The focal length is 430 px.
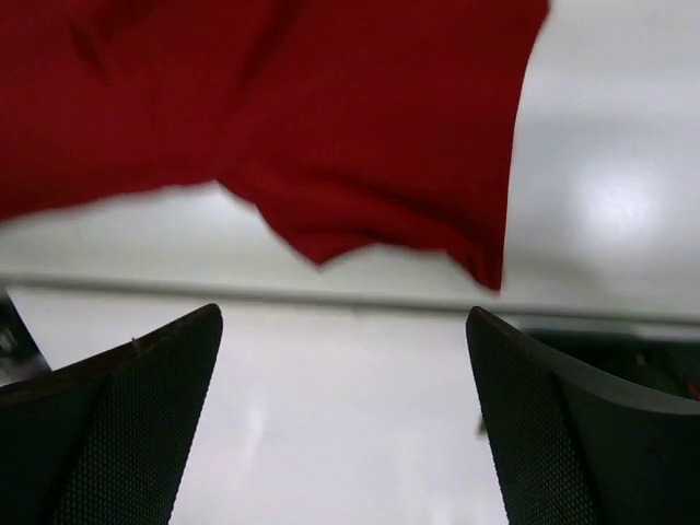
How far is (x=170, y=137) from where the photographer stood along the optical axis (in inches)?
10.96

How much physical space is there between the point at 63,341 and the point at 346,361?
0.258 meters

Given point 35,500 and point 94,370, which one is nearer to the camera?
point 35,500

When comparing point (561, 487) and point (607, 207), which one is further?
point (607, 207)

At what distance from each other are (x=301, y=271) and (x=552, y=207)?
0.592 ft

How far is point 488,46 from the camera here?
0.233 meters

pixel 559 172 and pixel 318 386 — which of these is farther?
pixel 318 386

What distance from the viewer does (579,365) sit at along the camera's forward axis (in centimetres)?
9.3

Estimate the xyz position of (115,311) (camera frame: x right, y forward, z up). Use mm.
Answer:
(-206, 358, -44)

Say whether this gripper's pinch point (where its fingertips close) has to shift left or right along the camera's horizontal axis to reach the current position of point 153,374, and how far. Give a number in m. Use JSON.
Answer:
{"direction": "left", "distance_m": 0.043}

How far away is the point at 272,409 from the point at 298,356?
75 mm

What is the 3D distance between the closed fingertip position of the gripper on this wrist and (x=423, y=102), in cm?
15.7

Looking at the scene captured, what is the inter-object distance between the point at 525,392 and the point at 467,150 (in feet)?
0.637

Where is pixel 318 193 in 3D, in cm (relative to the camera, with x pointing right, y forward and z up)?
(-2.7, 28.6, 4.4)

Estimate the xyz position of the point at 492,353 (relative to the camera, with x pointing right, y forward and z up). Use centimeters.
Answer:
(3.7, 11.9, -2.6)

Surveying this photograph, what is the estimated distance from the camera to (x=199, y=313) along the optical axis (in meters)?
0.135

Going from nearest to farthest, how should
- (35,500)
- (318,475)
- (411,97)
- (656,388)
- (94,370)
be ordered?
1. (35,500)
2. (94,370)
3. (411,97)
4. (656,388)
5. (318,475)

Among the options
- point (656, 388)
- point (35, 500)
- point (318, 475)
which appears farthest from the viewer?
point (318, 475)

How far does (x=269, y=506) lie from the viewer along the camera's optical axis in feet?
1.573

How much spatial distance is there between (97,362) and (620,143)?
0.282 metres

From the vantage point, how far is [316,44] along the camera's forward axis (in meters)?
0.241

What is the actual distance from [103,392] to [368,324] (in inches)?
10.24

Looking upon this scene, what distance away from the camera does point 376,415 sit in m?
0.385

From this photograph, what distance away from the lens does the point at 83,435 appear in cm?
7.6

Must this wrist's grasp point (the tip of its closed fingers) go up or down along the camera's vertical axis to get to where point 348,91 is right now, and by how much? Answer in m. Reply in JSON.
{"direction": "up", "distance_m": 0.118}

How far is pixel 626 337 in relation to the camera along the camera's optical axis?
0.316 meters

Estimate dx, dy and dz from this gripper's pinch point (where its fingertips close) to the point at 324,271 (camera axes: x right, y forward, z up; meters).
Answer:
(-0.021, 0.172, 0.010)
